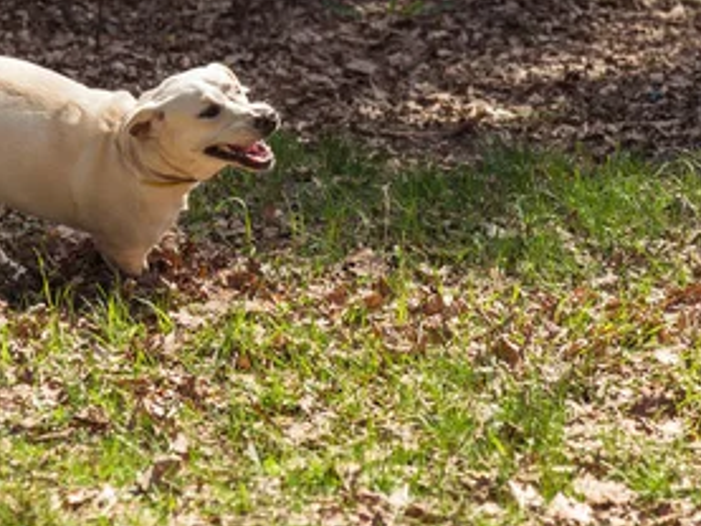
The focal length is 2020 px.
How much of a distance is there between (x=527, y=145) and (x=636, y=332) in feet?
8.07

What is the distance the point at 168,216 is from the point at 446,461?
1.67 metres

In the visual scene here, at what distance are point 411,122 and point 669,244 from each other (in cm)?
223

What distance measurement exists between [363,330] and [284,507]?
1.38 metres

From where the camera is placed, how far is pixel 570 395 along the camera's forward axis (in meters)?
6.98

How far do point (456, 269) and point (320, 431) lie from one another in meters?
1.60

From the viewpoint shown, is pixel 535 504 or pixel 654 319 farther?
pixel 654 319

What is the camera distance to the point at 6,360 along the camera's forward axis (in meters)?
7.05

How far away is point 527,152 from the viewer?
9.42 meters

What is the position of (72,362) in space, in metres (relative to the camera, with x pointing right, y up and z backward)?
(-0.97, -0.35, -7.07)

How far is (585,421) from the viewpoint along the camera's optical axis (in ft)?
22.4

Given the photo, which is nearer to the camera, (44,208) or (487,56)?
(44,208)

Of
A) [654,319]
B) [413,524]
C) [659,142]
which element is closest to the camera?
[413,524]

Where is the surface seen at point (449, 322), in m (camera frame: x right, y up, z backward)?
(0.37, -0.22, -7.52)

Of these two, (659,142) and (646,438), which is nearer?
(646,438)

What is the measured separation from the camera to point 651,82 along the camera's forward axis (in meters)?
10.8

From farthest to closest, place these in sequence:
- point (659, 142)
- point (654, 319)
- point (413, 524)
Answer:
1. point (659, 142)
2. point (654, 319)
3. point (413, 524)

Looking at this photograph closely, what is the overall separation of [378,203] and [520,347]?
1.64 meters

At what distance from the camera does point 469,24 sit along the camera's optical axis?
1166cm

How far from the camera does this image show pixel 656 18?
11813mm

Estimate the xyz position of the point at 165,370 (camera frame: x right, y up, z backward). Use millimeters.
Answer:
(-644, -375, -7066)

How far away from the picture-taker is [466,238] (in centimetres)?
838

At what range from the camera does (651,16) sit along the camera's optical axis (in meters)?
11.9
